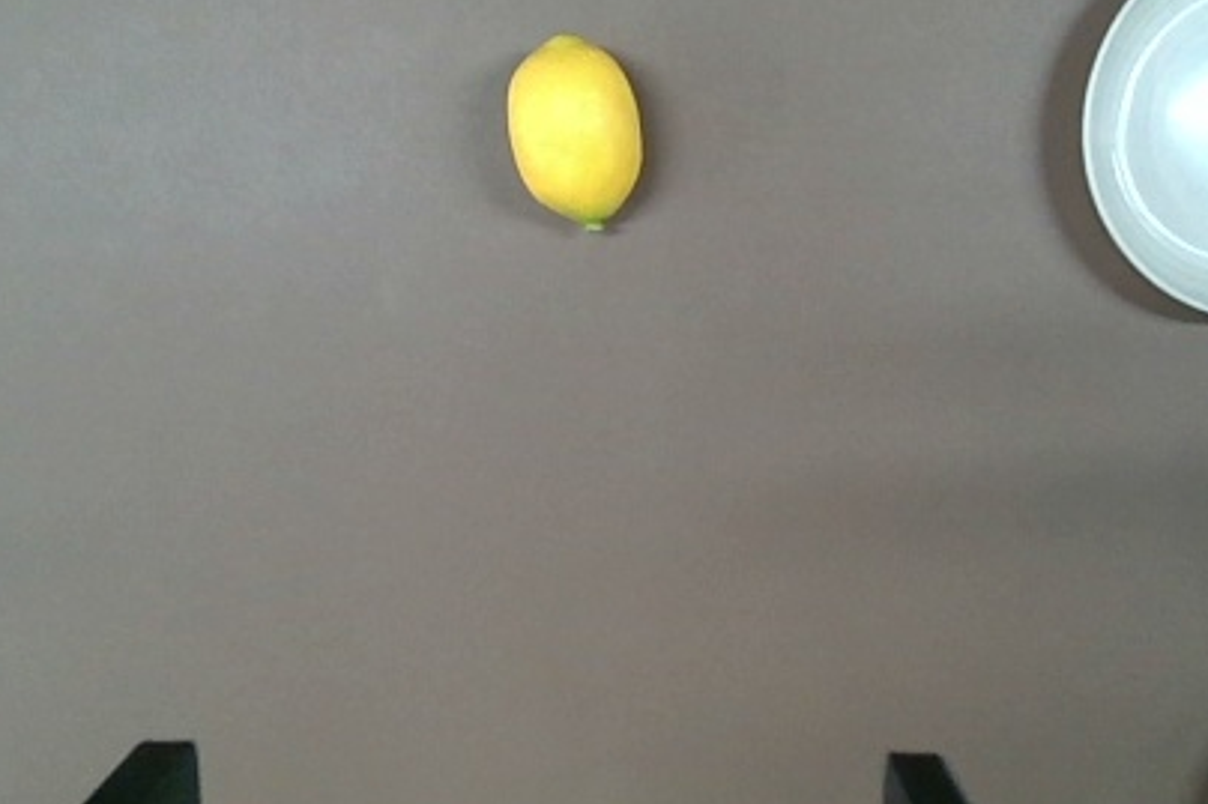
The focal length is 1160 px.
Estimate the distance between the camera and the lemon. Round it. ~21 in
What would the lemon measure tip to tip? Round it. ~3 in
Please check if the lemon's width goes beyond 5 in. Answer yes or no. no
